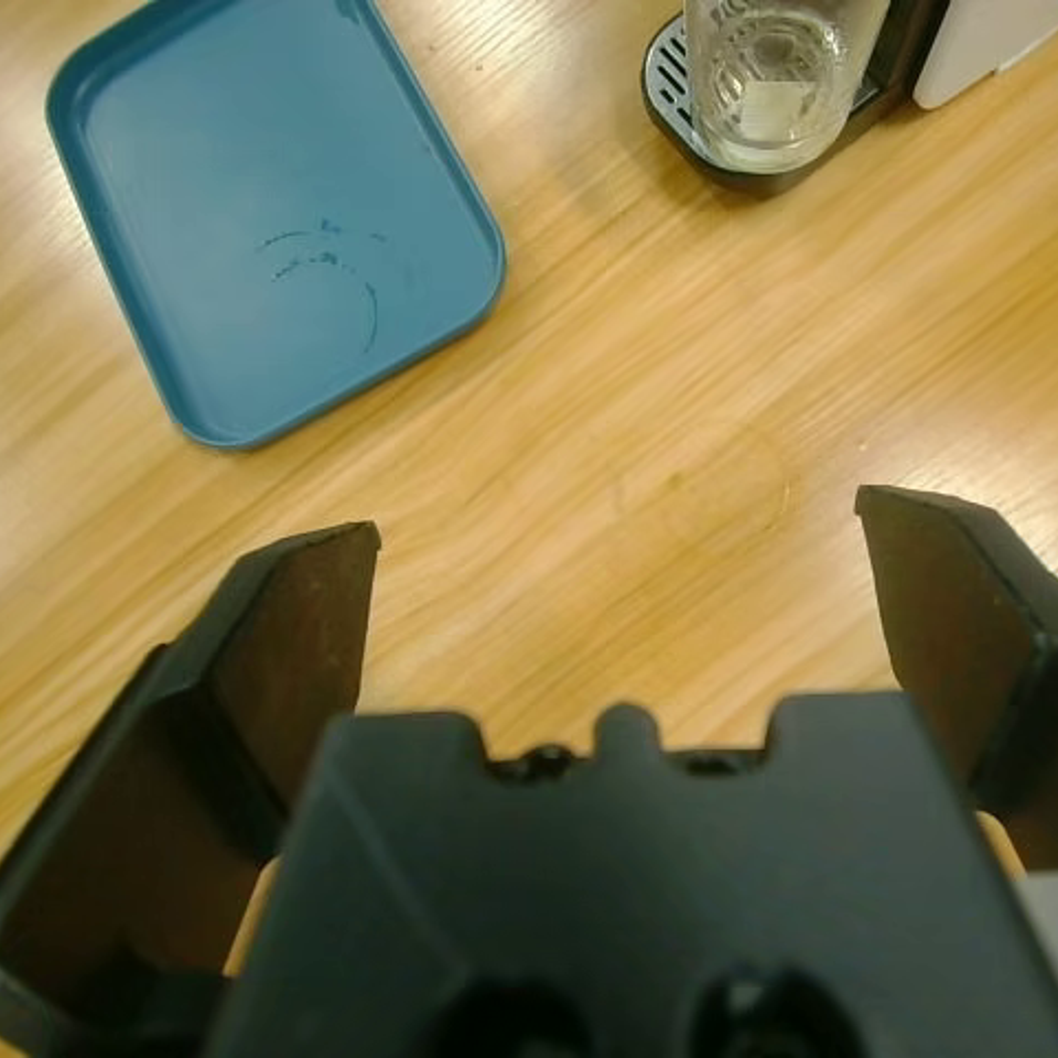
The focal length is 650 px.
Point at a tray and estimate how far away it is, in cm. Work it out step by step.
Location: (278, 210)
Edges: (109, 278), (427, 101)
Size in the image = sqrt((427 - 109)**2 + (278 - 101)**2) = 364 px
Physical size ~ 17.1 cm
Distance from the camera = focal length * physical size / size in the image = 650 * 17.1 / 364 = 30.5 cm
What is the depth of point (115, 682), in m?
0.295
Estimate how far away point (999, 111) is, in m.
0.285
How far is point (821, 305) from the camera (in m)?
0.284
